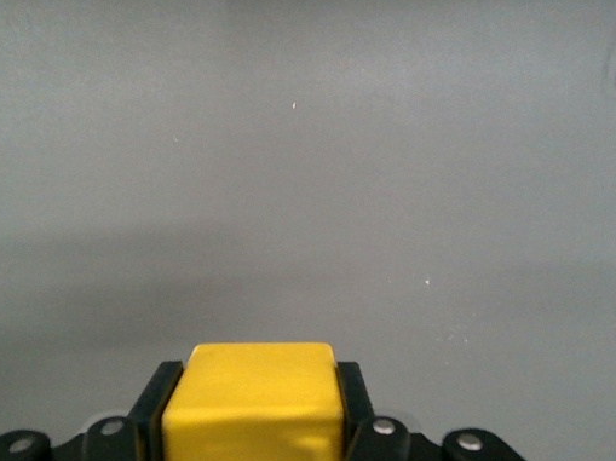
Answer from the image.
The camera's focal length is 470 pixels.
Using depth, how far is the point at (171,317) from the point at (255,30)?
310 millimeters
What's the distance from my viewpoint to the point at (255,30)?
440 millimeters
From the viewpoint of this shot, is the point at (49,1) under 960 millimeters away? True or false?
true
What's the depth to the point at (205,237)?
487 millimeters
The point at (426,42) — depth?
452 millimeters
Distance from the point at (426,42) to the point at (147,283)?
375 millimeters
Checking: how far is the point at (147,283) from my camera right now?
496 millimeters
